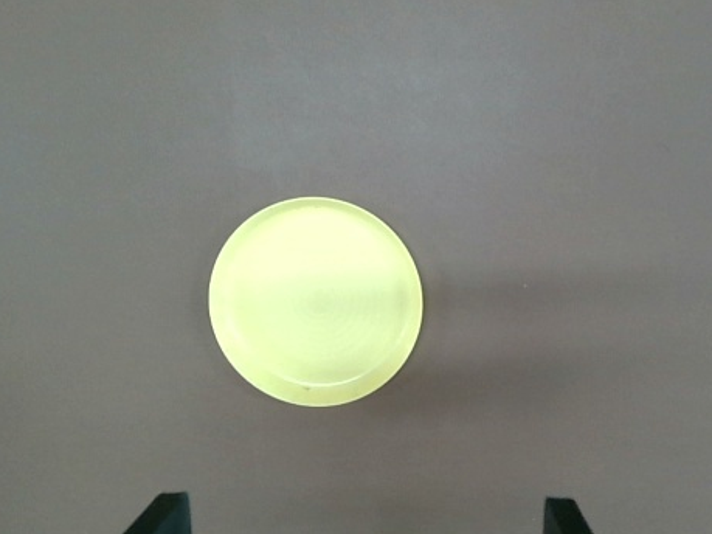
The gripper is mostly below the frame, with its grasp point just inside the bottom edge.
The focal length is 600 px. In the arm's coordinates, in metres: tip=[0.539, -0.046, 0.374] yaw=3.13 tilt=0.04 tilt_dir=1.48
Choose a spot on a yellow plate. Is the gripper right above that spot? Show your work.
Yellow plate: at (317, 287)
Spot straight below the gripper: (396, 294)
Error right in the picture ≈ -0.070 m
Error up in the picture ≈ 0.007 m
Picture right, in the arm's axes = (cos(yaw), sin(yaw)) = (cos(3.13), sin(3.13)) = (-1.000, 0.012)
Picture up, in the arm's axes = (-sin(yaw), cos(yaw)) = (-0.012, -1.000)
Move = error right × picture right + error up × picture up = -0.070 × (-1.000, 0.012) + 0.007 × (-0.012, -1.000) = (0.070, -0.008) m
New position = tip + move = (0.539, -0.046) + (0.070, -0.008) = (0.609, -0.054) m
Distance to move = √(0.070² + (-0.008)²) = 0.070 m
Lined up (within 0.02 m)? 0.070 ≥ 0.02, so no
